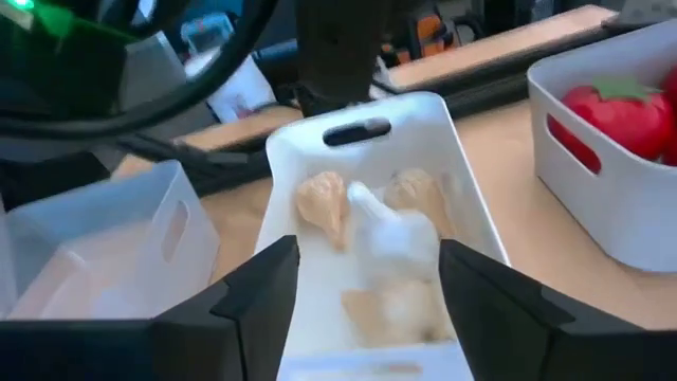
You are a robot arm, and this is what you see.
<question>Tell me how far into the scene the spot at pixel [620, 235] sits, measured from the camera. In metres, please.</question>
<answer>Approx. 0.189 m.</answer>
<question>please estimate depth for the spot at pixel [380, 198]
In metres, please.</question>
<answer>Approx. 0.292 m.</answer>
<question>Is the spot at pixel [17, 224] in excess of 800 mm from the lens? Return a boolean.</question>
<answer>False</answer>
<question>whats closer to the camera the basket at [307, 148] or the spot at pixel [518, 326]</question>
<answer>The spot at pixel [518, 326].</answer>
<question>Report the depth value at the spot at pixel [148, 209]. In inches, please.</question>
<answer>Approx. 12.9 in.</answer>
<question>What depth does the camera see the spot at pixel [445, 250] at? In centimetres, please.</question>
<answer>Approx. 10.1 cm.</answer>
